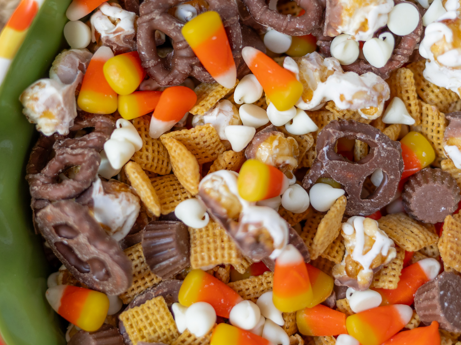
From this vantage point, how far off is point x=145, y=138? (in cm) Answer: Roughly 22.1 centimeters.
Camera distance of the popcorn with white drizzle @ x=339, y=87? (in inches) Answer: That's 8.5 inches.
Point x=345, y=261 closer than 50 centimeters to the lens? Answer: Yep
